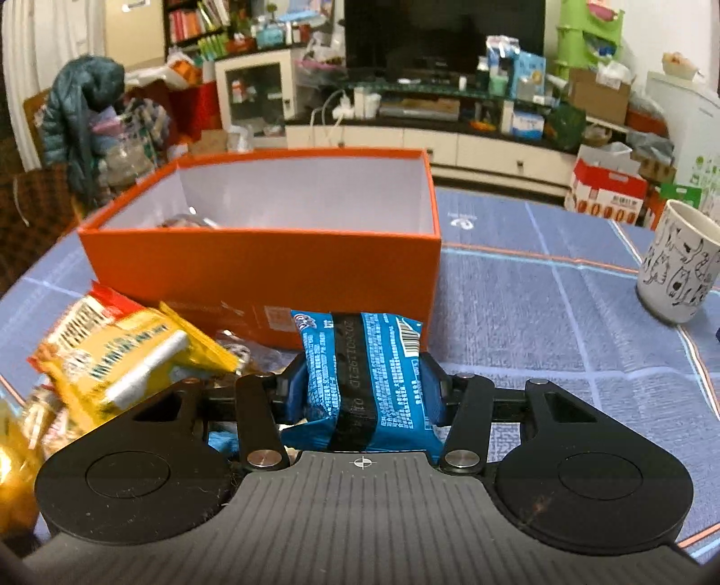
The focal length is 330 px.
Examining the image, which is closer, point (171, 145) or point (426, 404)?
point (426, 404)

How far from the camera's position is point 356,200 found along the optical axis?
13.54 inches

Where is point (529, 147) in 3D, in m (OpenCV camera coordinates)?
(0.702, -0.580, 1.252)

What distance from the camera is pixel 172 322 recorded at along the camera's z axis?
0.592ft

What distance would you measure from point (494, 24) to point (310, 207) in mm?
1583

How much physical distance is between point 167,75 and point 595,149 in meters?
1.987

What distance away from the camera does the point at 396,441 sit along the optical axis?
0.351 ft

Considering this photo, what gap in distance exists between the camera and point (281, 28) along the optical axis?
4.218 ft

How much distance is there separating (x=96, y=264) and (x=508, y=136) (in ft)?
4.872

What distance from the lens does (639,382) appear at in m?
0.204

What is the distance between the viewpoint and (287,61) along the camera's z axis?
4.478 ft

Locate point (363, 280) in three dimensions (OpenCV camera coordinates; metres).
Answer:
(-0.002, -0.001, 0.196)

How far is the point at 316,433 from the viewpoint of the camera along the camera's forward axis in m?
0.106

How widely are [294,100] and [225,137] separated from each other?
0.392 meters

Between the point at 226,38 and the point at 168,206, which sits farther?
the point at 226,38

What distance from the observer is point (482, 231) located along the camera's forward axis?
0.387m

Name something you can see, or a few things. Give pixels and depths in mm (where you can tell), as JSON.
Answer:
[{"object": "blue packet", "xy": [360, 378], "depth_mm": 119}, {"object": "mug", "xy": [680, 266]}, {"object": "orange box", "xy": [266, 261], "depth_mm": 195}, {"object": "blue cloth", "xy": [540, 338], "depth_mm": 253}]
